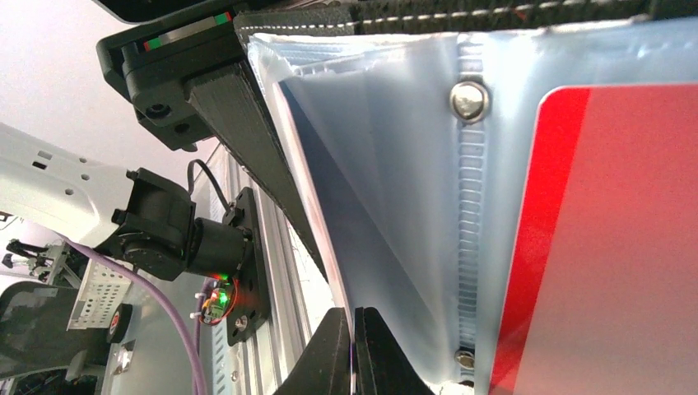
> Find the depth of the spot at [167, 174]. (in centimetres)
That's 66.5 centimetres.
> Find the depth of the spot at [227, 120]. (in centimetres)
That's 11.7 centimetres.
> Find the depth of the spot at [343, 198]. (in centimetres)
That's 10.1 centimetres.
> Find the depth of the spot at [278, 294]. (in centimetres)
That's 35.3 centimetres.
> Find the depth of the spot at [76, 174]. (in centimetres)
That's 28.8 centimetres.
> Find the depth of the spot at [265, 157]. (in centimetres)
That's 12.6 centimetres.
